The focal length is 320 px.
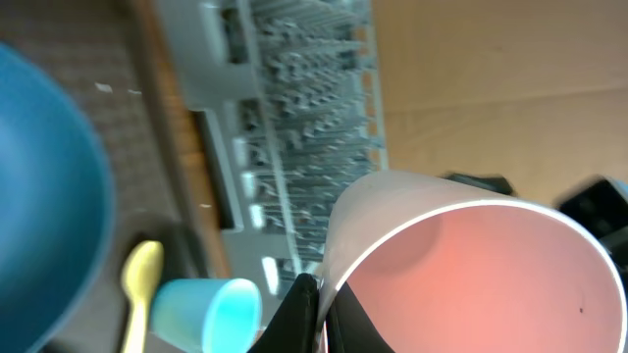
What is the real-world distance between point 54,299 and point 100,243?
0.04 meters

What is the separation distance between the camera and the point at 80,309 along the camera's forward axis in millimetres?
252

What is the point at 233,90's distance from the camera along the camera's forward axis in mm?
324

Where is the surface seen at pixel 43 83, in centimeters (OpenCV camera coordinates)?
(-16.6, -5.7, 19.2)

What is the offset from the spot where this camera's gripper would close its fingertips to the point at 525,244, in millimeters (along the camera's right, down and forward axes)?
(69, -12, 7)

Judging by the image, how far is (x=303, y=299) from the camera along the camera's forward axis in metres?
0.08

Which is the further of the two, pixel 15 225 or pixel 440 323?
pixel 15 225

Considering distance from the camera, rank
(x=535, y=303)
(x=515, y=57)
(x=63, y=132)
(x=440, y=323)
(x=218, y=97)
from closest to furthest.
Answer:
(x=535, y=303) < (x=440, y=323) < (x=63, y=132) < (x=218, y=97) < (x=515, y=57)

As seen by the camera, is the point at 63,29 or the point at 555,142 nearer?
the point at 63,29

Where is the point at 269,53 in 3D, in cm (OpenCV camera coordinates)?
(-7.2, -19.0, 48.9)

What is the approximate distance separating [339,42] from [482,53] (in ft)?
1.11

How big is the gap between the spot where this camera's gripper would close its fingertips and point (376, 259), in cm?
6.2

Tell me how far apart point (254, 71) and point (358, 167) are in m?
0.48

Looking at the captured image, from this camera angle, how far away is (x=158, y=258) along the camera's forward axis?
1.001ft

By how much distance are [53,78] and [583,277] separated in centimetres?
32.8

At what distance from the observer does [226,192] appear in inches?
14.79

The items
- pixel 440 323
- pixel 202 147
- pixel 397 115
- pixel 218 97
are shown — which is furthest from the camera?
pixel 397 115

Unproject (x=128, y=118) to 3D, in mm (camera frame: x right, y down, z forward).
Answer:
(-173, -54, 291)

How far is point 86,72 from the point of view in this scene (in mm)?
260

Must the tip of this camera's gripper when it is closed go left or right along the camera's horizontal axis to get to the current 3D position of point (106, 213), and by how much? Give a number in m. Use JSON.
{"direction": "left", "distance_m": 0.147}

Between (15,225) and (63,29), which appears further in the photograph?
(63,29)

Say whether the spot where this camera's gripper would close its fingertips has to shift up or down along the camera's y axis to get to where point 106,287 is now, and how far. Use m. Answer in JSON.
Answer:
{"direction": "down", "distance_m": 0.061}

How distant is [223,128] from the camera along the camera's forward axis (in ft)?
1.13

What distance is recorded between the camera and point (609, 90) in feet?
2.25

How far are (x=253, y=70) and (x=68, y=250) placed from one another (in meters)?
0.21

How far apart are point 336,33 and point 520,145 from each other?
1.724 ft

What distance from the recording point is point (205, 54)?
1.051ft
